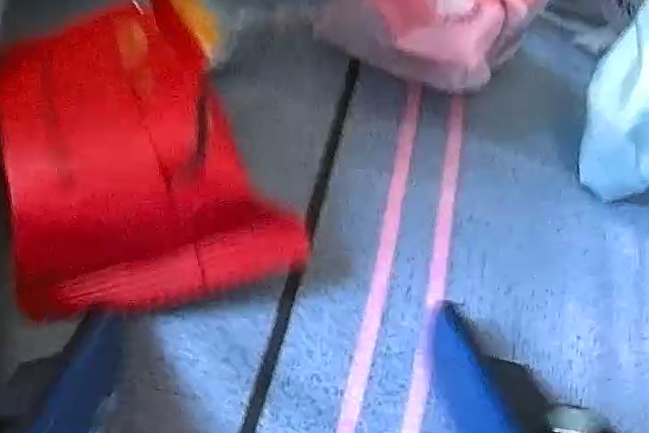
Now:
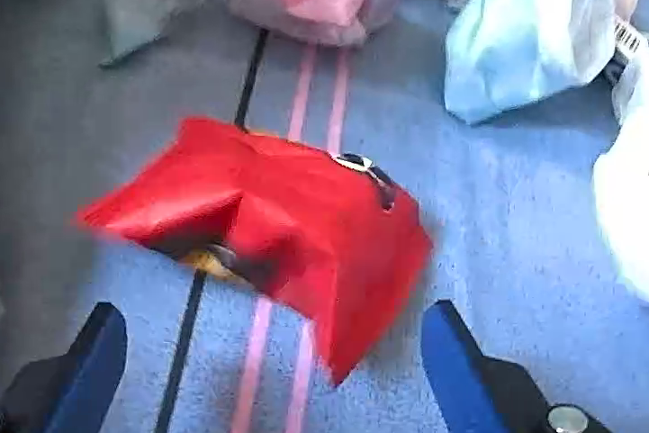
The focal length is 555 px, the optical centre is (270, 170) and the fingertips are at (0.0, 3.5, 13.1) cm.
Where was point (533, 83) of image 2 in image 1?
out of view
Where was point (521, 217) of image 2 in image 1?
out of view
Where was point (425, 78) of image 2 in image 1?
[553, 139]
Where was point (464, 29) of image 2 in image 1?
[613, 78]
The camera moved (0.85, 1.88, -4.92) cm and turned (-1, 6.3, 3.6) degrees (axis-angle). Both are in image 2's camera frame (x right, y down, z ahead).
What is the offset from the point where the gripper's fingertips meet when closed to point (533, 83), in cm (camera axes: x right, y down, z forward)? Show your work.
In image 1: out of view, so can't triangulate
Depth by eye ≈ 18.3 cm
Right of the camera ≈ 9.5 cm
Down from the camera ≈ -3.1 cm
From the fingertips = (right, down, depth) − fingertips = (9.5, -3.1, 18.3) − (0.0, 3.5, 13.1) = (9.5, -6.6, 5.2) cm
If I closed now, would that point be between the fingertips? no
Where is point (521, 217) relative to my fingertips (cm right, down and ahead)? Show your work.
In image 1: out of view, so can't triangulate
Depth by eye ≈ 18.4 cm
Right of the camera ≈ 9.0 cm
Down from the camera ≈ 1.7 cm
From the fingertips = (right, down, depth) − fingertips = (9.0, 1.7, 18.4) − (0.0, 3.5, 13.1) = (9.0, -1.8, 5.3) cm
If I closed now, would that point be between the fingertips? no
